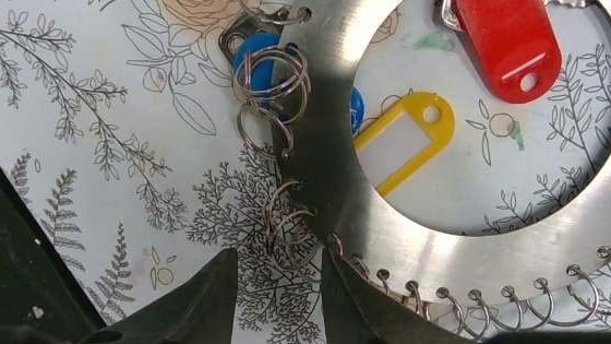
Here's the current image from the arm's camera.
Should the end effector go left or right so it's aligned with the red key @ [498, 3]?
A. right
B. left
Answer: A
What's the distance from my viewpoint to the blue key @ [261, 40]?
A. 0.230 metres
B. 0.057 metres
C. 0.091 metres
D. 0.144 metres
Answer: D
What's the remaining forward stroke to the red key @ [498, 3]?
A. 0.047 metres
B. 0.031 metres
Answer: A
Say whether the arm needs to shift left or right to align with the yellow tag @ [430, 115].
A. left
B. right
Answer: B
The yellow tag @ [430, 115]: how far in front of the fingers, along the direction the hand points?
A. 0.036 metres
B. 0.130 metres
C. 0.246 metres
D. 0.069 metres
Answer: A
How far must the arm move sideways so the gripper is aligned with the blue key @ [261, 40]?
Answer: left: 0.006 metres
